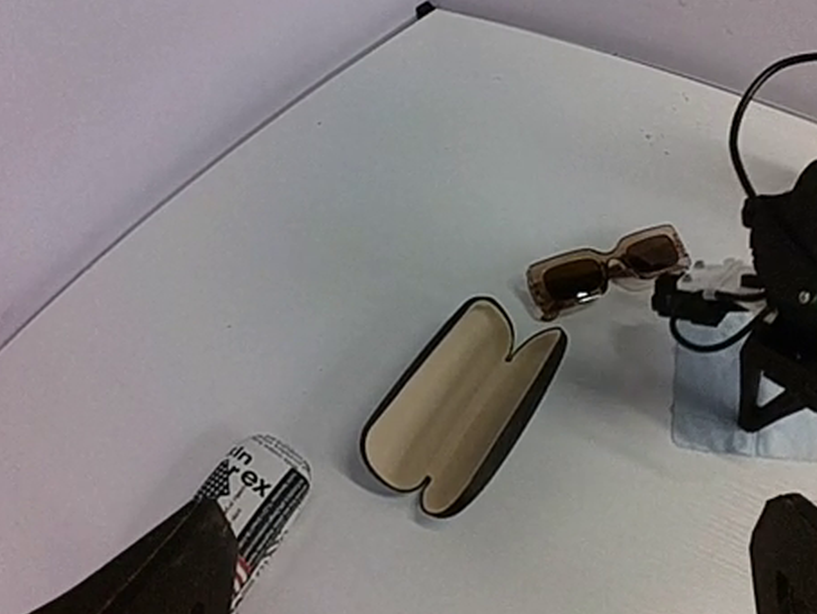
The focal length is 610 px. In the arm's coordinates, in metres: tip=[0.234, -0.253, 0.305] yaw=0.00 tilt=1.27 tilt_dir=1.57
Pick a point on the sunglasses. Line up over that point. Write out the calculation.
Sunglasses: at (603, 270)
Spot straight below the gripper: below the picture
Error right in the picture ≈ 0.091 m
Error up in the picture ≈ 0.315 m
Picture right, in the arm's axes = (cos(yaw), sin(yaw)) = (cos(0.00), sin(0.00)) = (1.000, 0.000)
Picture up, in the arm's axes = (-sin(yaw), cos(yaw)) = (0.000, 1.000)
Move = error right * picture right + error up * picture up = 0.091 * (1.000, 0.000) + 0.315 * (0.000, 1.000) = (0.091, 0.315) m
Target = tip + move = (0.234, -0.253) + (0.091, 0.315) = (0.325, 0.062) m
Length of the move = sqrt(0.091^2 + 0.315^2) = 0.328 m
Lined up before the move (within 0.02 m)? 0.328 >= 0.02, so no
